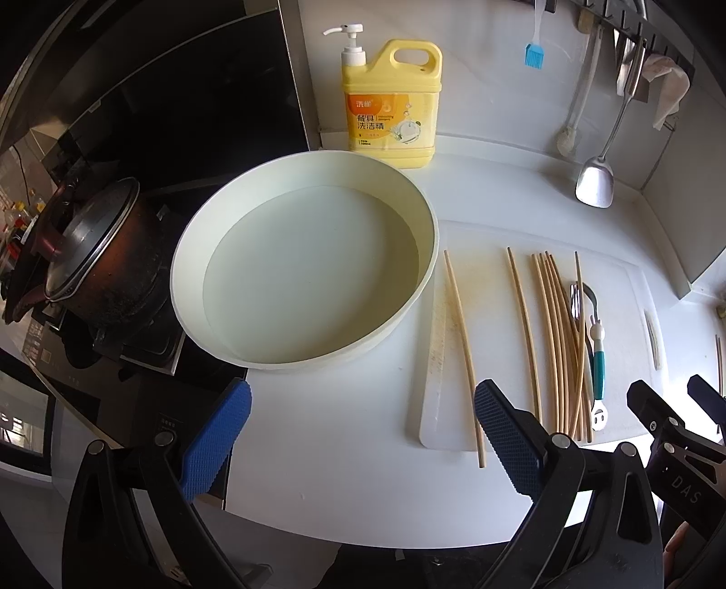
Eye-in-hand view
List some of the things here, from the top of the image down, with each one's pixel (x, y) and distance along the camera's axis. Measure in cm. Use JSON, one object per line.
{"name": "yellow detergent bottle", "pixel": [391, 104], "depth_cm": 30.6}
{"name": "wooden chopstick", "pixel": [550, 286], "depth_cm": 27.5}
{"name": "wooden chopstick", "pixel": [587, 393], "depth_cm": 21.3}
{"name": "wooden chopstick", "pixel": [580, 436], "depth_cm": 19.3}

